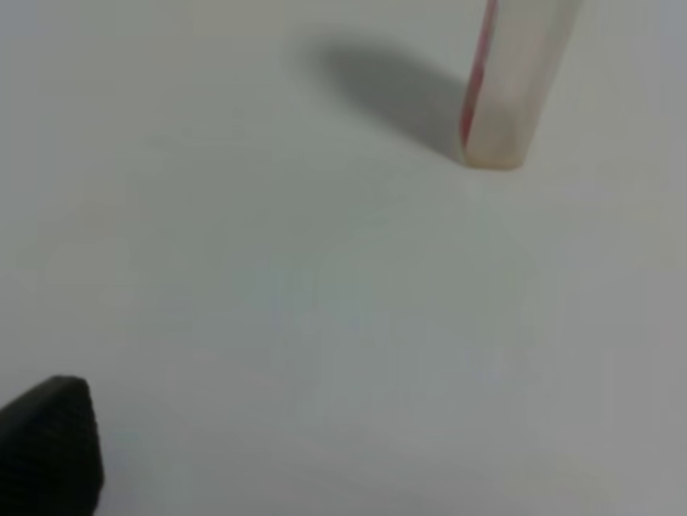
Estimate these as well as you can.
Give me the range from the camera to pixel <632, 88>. Approximately 19.3 inches.
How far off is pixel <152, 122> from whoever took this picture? Its depth is about 17.7 inches.
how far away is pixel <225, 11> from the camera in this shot 20.4 inches or so.
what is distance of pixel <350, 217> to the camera Approximately 16.2 inches.
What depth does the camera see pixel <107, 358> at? Roughly 13.8 inches.
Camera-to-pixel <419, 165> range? Looks like 17.3 inches.
